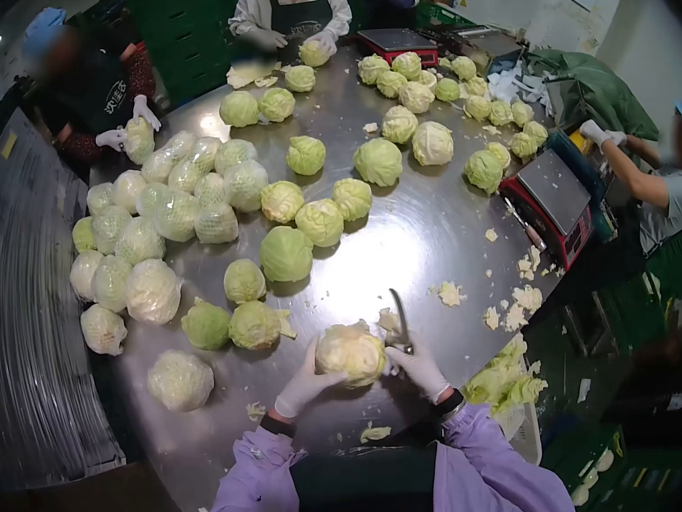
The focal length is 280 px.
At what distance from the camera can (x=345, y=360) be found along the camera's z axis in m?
0.441

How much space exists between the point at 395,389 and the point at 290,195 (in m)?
0.477

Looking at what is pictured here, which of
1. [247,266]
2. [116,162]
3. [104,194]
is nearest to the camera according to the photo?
[247,266]

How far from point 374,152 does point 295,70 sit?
0.484 m

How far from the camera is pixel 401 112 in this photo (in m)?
0.696

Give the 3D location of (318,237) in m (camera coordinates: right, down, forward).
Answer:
(-0.047, -0.038, 0.576)

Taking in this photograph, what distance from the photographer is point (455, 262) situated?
630 millimetres

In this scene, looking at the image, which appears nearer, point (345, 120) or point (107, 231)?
point (107, 231)

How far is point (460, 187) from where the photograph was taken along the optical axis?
717 millimetres

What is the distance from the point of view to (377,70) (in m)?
0.822

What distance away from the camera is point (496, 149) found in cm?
68.6

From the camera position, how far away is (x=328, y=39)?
0.842 metres

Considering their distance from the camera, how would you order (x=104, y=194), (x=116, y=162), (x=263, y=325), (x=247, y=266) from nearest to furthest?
(x=263, y=325)
(x=247, y=266)
(x=104, y=194)
(x=116, y=162)

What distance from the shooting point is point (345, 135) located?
2.569ft

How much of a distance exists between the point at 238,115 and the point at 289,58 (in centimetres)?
46.4

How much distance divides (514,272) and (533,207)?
7.71 inches

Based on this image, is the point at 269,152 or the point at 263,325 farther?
the point at 269,152

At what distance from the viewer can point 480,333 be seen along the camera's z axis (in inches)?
22.26

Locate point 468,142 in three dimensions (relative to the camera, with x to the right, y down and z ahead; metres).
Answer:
(0.439, -0.382, 0.815)

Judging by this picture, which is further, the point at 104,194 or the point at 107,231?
the point at 104,194

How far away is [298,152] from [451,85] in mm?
661

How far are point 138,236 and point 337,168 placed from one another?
54.9 centimetres

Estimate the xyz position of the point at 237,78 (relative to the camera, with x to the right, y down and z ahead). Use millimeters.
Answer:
(-396, -695, 860)
